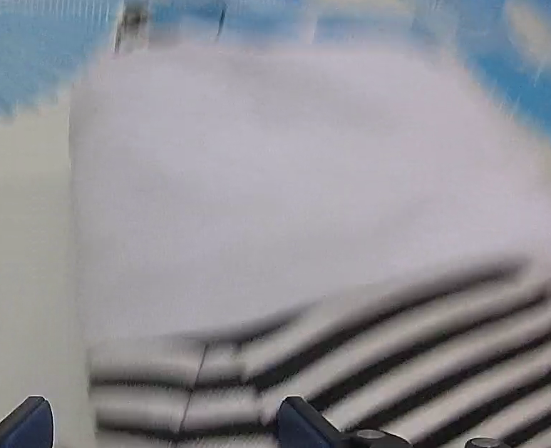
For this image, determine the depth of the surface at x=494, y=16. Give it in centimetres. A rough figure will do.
59 centimetres
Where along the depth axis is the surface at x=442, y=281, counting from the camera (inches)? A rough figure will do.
8 inches
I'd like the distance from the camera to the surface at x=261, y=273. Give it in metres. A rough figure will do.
0.19 metres
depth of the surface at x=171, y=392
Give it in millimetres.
160 millimetres
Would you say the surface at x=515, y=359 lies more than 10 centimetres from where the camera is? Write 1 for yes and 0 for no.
1
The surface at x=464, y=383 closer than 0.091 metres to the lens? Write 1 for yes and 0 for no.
0
